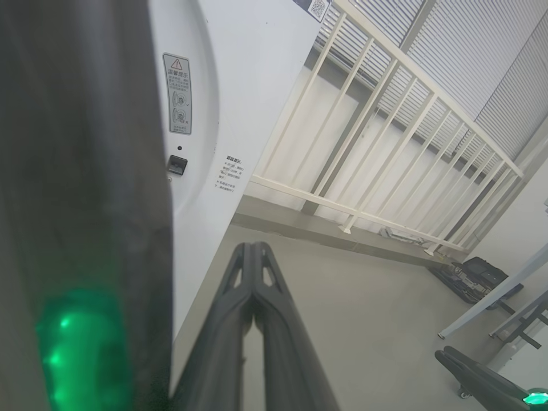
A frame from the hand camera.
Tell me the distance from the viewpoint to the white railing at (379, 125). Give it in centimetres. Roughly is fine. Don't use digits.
One hundred forty-four centimetres
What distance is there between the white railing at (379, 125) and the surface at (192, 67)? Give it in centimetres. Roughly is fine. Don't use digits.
One hundred thirty-four centimetres
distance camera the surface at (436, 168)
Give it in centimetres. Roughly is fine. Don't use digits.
One hundred seventy-seven centimetres
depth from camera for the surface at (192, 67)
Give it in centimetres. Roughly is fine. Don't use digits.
Twenty-eight centimetres
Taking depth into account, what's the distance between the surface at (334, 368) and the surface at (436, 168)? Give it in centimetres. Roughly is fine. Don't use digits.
One hundred forty-five centimetres
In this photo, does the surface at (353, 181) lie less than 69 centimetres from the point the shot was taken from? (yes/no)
No
